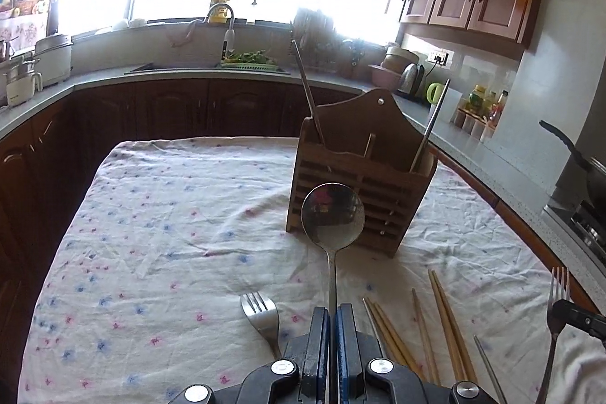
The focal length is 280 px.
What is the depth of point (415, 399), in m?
0.062
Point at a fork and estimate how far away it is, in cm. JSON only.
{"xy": [557, 325], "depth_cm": 17.8}
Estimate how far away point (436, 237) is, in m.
0.410
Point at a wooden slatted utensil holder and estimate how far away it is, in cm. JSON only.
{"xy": [371, 144], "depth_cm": 26.6}
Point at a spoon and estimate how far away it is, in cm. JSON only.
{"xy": [333, 213], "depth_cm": 15.3}
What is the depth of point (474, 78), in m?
1.160
